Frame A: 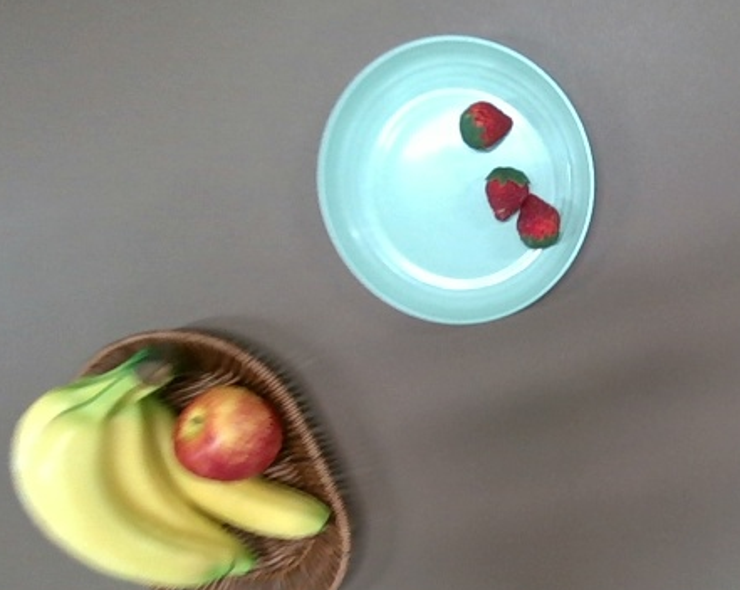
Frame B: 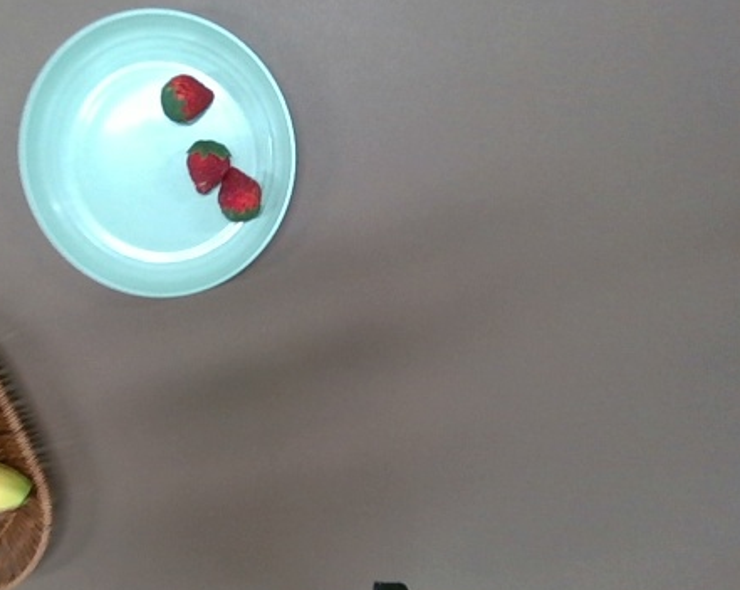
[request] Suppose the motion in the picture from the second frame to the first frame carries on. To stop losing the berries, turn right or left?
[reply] Right.
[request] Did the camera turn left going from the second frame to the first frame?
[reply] Yes.
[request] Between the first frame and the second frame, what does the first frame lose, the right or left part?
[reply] Right.
